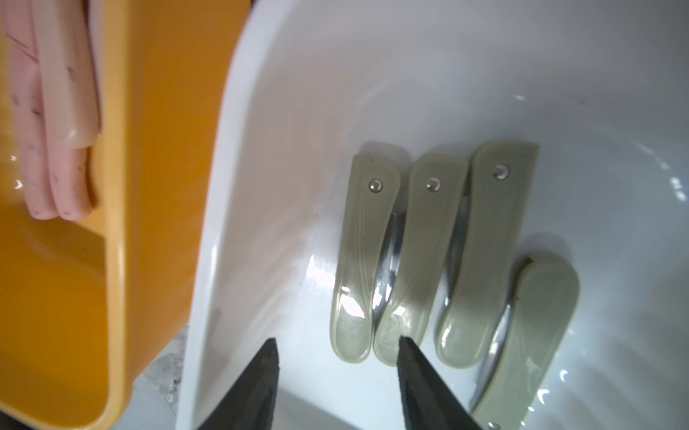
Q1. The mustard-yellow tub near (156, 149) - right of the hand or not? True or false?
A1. false

